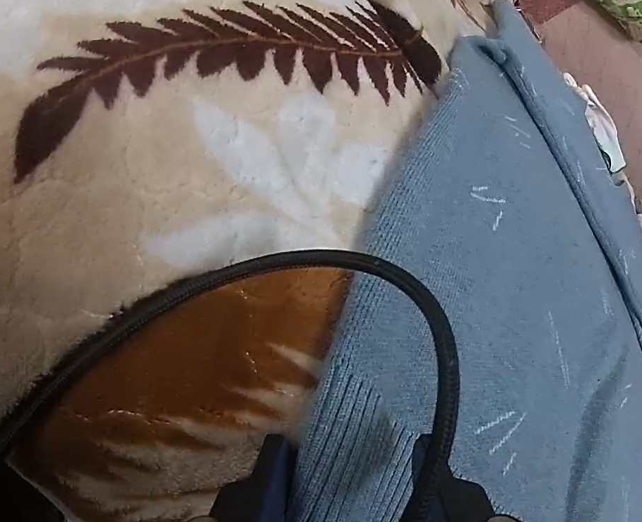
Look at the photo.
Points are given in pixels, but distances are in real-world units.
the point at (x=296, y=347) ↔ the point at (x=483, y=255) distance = 11 cm
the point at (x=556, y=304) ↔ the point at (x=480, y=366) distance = 10 cm
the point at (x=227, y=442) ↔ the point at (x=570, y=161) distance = 37 cm
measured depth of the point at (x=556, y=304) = 22 cm
